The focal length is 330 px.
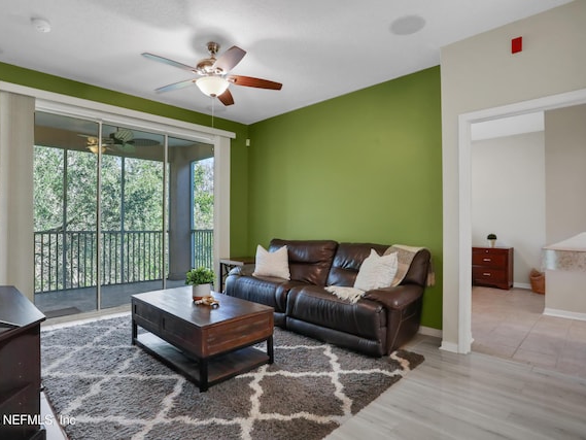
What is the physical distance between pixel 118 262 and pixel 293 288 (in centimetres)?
274

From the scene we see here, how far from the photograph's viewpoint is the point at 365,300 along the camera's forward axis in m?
2.86

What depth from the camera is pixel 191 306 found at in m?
2.68

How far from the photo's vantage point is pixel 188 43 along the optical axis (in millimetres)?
2984

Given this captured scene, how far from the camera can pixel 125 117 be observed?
4.15m

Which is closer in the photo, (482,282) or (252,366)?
(252,366)

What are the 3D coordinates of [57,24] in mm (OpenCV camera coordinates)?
(-1931, -1602, 2682)

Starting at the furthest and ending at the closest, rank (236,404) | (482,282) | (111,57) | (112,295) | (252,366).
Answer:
(482,282), (112,295), (111,57), (252,366), (236,404)

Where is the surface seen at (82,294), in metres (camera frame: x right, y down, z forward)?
(-2.65, 0.94, 4.14)

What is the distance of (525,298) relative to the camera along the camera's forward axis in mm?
4927

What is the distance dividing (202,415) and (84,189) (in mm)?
3245

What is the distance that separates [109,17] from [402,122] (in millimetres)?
2936

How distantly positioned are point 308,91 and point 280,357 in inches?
123

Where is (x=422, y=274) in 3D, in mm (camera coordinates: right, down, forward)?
(1276, 537, 3241)

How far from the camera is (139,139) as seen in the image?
4451 mm

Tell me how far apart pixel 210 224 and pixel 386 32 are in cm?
357

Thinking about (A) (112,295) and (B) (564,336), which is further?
(A) (112,295)

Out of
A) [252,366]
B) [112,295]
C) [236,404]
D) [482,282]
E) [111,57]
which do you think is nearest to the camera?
[236,404]

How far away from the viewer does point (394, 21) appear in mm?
2650

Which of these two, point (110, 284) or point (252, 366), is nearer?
point (252, 366)

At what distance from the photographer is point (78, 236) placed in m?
4.05

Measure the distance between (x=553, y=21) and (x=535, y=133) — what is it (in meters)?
3.82

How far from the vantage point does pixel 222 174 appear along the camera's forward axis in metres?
5.15
